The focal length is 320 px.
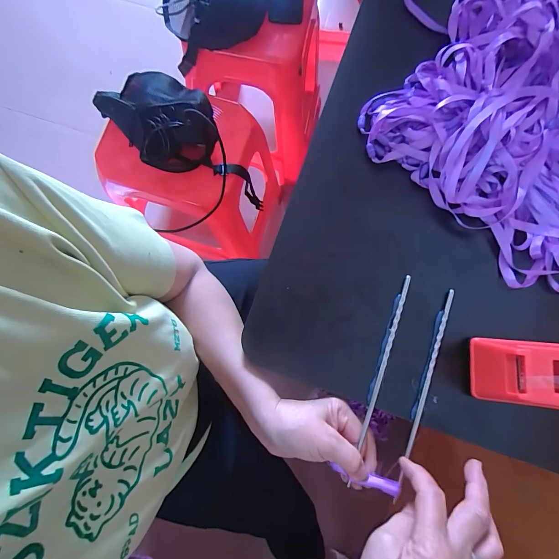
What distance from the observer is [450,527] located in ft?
0.86

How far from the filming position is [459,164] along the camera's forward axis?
339mm

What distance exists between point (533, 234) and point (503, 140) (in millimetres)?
108

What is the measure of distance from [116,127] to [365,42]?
1.751ft

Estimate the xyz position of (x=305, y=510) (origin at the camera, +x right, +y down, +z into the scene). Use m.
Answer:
(0.054, 0.478, 0.656)

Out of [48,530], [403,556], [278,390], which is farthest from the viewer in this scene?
[278,390]

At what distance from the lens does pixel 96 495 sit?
0.23 meters

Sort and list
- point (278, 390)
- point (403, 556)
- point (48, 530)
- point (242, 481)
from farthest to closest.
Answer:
point (242, 481)
point (278, 390)
point (403, 556)
point (48, 530)

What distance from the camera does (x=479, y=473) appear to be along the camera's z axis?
29.3 centimetres

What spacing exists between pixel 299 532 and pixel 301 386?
0.51 meters

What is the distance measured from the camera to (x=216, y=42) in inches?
31.18

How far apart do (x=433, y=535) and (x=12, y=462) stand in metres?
0.29

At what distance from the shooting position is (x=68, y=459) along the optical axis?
20.2 centimetres

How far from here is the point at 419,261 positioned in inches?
13.87

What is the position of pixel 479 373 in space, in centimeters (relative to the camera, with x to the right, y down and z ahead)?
(19.7, 9.3, 31.3)

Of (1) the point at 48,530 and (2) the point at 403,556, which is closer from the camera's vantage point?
(1) the point at 48,530

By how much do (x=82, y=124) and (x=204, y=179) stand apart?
141.1cm

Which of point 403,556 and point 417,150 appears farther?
point 417,150

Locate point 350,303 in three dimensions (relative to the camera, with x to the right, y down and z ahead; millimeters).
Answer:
(78, 27, 347)

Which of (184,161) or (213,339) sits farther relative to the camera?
(184,161)

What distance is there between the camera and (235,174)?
678 mm

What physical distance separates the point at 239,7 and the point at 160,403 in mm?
911

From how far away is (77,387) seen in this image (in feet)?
0.72
